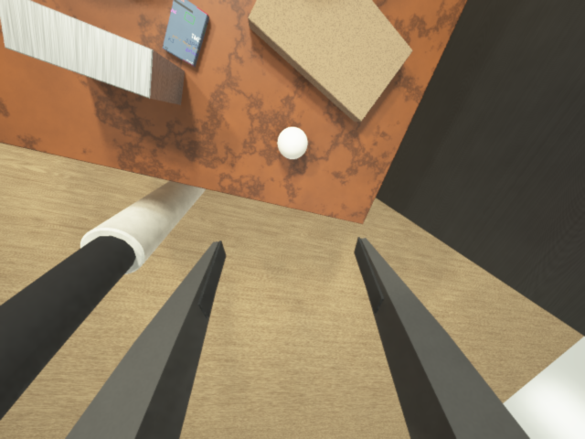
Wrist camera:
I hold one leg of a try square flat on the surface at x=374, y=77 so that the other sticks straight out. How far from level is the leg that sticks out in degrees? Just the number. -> 90
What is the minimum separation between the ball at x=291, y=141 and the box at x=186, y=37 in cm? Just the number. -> 13.0
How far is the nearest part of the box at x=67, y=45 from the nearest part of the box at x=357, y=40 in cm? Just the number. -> 9.6
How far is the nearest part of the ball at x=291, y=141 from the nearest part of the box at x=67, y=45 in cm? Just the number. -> 13.4
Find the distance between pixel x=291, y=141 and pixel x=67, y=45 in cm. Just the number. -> 21.8
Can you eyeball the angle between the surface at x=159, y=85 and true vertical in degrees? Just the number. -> 0
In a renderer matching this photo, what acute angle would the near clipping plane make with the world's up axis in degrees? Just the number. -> 64
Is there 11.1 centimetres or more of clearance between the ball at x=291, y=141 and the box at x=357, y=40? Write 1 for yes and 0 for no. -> 0
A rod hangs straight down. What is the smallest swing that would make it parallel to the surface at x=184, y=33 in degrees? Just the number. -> 90
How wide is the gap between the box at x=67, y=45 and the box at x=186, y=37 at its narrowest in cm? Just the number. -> 1.0
